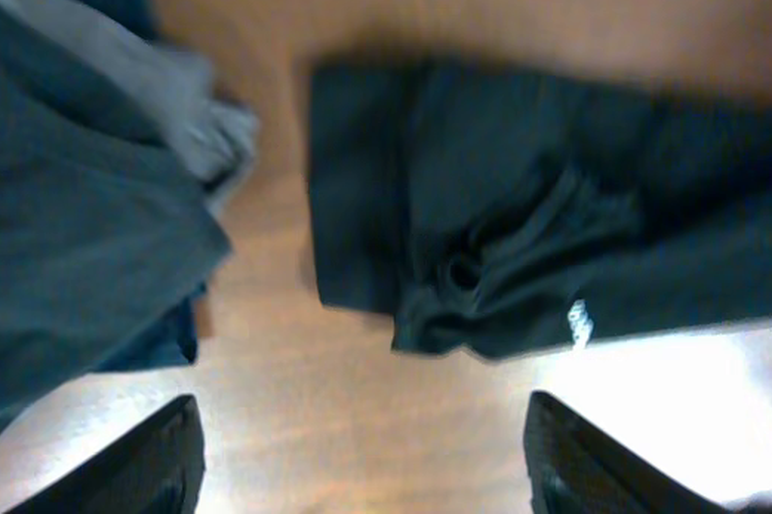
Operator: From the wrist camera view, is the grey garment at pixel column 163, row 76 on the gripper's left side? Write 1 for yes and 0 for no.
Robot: 1
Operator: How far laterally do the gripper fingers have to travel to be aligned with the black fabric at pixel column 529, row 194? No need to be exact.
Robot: right: 10 centimetres
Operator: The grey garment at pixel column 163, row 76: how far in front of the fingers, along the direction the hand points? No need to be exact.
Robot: 23 centimetres
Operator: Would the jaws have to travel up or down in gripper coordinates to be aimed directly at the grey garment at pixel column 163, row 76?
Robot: up
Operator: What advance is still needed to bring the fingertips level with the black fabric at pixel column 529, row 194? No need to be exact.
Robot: 22 centimetres
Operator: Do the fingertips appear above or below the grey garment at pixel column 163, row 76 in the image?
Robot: below
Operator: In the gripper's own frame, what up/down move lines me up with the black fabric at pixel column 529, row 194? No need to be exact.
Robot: down: 3 centimetres
